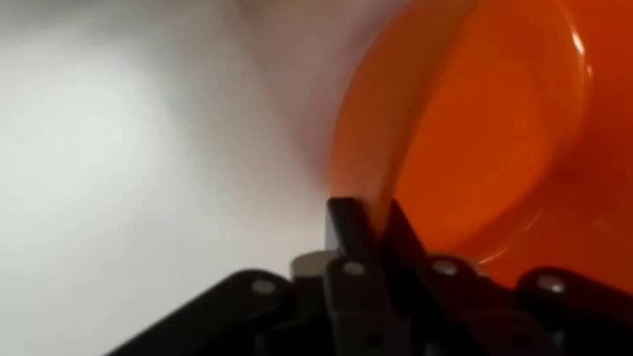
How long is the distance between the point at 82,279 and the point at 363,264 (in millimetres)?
129

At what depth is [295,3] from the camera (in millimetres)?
206

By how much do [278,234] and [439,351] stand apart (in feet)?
0.48

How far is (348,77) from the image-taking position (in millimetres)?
234

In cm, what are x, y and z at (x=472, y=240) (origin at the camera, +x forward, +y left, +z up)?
(25.9, -6.0, -2.4)

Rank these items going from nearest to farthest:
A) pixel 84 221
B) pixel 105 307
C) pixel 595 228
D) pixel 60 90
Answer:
pixel 60 90
pixel 84 221
pixel 105 307
pixel 595 228

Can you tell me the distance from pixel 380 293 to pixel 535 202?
0.16 metres

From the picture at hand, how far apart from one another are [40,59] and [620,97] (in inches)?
7.88

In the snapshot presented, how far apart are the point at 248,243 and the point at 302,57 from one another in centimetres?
7.8

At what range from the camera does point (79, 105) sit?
0.609 feet

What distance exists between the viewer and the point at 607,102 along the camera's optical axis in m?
0.25

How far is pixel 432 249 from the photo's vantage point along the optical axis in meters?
0.25

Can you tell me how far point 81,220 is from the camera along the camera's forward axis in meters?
0.21

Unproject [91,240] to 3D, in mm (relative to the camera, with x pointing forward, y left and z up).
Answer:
(214, 76, -21)

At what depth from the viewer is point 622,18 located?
226 millimetres

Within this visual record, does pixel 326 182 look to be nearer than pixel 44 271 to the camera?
No

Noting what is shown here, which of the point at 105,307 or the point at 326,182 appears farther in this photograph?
the point at 326,182

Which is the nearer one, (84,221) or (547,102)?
(84,221)

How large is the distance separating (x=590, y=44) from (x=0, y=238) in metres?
0.21

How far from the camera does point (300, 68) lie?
0.22 m

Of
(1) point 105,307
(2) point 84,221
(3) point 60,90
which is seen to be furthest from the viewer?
(1) point 105,307

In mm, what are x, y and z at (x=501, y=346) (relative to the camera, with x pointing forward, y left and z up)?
(100, -27, -25)

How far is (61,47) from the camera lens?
0.17 metres
